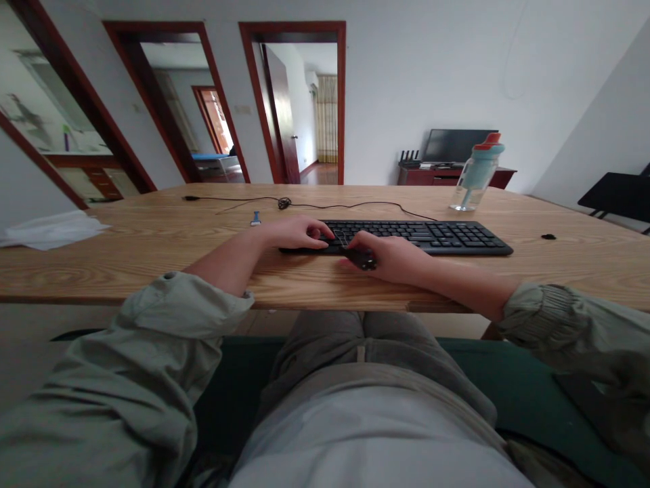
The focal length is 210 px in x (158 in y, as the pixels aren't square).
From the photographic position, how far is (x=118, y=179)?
2.543 m

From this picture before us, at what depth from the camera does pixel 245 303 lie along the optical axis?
254mm

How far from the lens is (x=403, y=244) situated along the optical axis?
0.271 metres

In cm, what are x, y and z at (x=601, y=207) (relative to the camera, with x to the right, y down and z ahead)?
(254.7, -44.0, 169.1)

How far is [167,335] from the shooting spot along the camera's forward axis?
215 millimetres

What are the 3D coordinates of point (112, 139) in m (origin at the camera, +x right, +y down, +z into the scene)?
(-1.953, -1.279, 2.088)

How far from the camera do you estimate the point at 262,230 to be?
0.310 metres

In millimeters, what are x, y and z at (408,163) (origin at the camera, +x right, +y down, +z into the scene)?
(942, -1189, 2241)

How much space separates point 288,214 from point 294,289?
335mm

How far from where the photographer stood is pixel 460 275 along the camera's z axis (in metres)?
0.235

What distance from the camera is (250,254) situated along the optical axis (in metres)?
0.285

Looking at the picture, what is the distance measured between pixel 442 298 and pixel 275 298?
8.64 inches

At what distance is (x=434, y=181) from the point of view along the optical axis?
221.3 centimetres

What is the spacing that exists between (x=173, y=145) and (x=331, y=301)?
128.10 inches

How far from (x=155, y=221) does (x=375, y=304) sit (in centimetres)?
57.3

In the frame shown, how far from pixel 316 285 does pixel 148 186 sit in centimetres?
299.3

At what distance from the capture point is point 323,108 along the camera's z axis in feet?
15.547

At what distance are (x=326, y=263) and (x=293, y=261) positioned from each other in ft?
0.194
